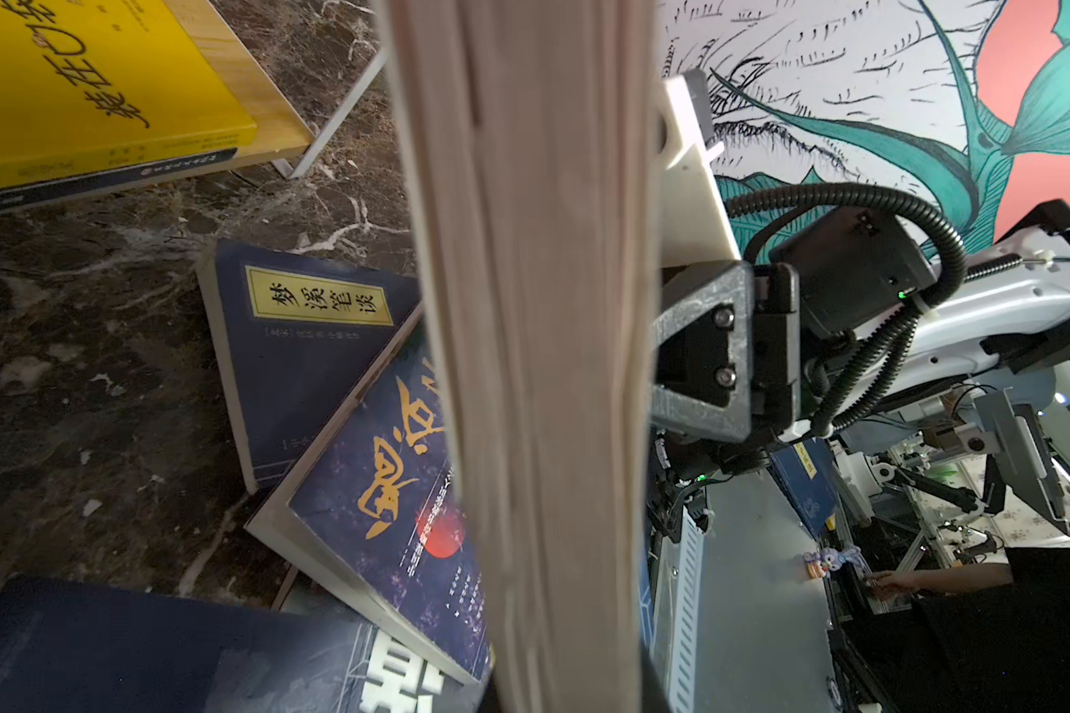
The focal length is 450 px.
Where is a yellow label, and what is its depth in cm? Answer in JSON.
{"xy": [289, 296], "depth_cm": 26.9}
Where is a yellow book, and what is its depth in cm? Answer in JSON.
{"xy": [78, 85], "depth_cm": 18.9}
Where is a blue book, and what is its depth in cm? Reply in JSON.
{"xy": [361, 517], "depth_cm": 21.8}
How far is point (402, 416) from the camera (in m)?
0.265
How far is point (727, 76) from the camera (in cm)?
65.1
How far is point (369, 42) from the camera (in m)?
0.496
